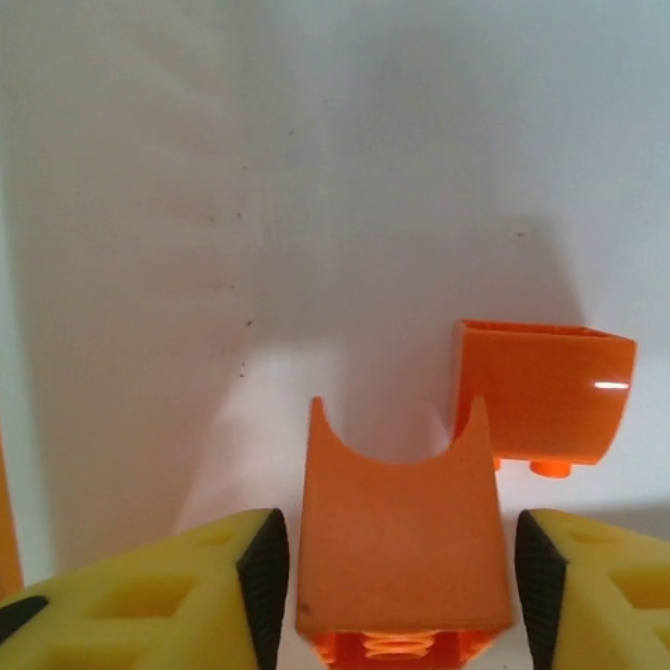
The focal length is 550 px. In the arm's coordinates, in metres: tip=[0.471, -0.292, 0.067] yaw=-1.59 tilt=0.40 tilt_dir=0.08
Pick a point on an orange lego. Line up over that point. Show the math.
Orange lego: at (401, 545)
Where the gripper would land: (401, 534)
Offset right in the image: about 0.001 m
Offset up in the image: about 0.003 m
Image right, in the arm's axes = (cos(yaw), sin(yaw)) = (cos(-1.59), sin(-1.59)) = (-0.019, -1.000)
Image up, in the arm's axes = (-sin(yaw), cos(yaw)) = (1.000, -0.019)
Move = offset right * image right + offset up * image up = 0.001 * (-0.019, -1.000) + 0.003 * (1.000, -0.019) = (0.003, -0.001) m
Goal = tip + move = (0.471, -0.292) + (0.003, -0.001) = (0.474, -0.293) m
Distance to move = sqrt(0.003^2 + (-0.001)^2) = 0.003 m
Lined up before moving (within 0.02 m)? 0.003 < 0.02, so yes
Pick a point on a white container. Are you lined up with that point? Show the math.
White container: at (359, 182)
Where the gripper would land: (401, 534)
Offset right in the image: about -0.010 m
Offset up in the image: about 0.069 m
Image right, in the arm's axes = (cos(yaw), sin(yaw)) = (cos(-1.59), sin(-1.59)) = (-0.019, -1.000)
Image up, in the arm's axes = (-sin(yaw), cos(yaw)) = (1.000, -0.019)
Move = offset right * image right + offset up * image up = -0.010 * (-0.019, -1.000) + 0.069 * (1.000, -0.019) = (0.069, 0.009) m
Goal = tip + move = (0.471, -0.292) + (0.069, 0.009) = (0.540, -0.283) m
Distance to move = sqrt(0.069^2 + 0.009^2) = 0.070 m
Lined up (within 0.02 m)? 0.070 >= 0.02, so no
